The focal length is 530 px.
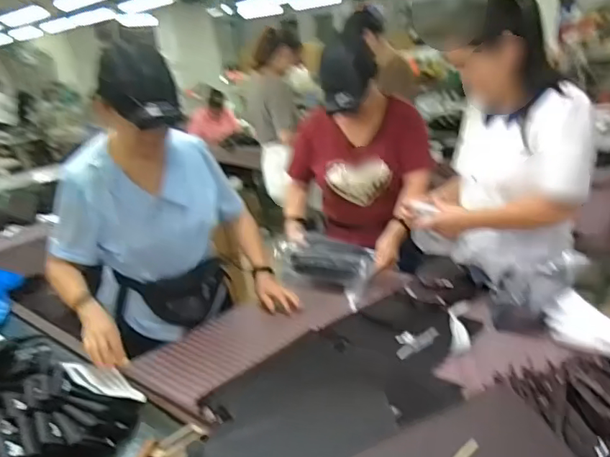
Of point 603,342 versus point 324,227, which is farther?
point 324,227

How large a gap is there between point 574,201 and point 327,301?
0.677 metres

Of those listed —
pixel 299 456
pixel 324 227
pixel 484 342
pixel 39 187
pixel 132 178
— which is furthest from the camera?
pixel 39 187

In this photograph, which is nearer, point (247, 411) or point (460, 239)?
point (247, 411)

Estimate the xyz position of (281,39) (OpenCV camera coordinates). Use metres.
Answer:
(-0.096, -0.853, 2.602)

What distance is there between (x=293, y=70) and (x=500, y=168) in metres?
1.554

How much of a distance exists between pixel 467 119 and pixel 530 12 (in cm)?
29.4

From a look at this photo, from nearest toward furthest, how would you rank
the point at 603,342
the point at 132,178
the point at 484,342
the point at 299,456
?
the point at 299,456 < the point at 603,342 < the point at 484,342 < the point at 132,178

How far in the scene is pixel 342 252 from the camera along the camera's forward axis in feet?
4.970

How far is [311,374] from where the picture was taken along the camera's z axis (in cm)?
116.6

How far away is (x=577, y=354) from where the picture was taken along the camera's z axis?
1055 mm

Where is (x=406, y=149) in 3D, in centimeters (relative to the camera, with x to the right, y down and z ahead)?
(30.5, -23.0, 160.7)

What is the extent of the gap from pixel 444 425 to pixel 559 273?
1.889ft

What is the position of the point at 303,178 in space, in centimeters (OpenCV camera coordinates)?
(0.3, -15.1, 172.4)

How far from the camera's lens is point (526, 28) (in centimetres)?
128.5

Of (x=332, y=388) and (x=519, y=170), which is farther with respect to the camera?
(x=519, y=170)

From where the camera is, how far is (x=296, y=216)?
1735 mm

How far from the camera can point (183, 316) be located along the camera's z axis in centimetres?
146.2

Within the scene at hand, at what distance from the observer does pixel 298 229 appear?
67.58 inches

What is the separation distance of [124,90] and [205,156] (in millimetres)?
337

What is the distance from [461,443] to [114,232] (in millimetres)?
1024

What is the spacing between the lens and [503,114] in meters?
1.345

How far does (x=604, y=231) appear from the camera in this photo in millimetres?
2225
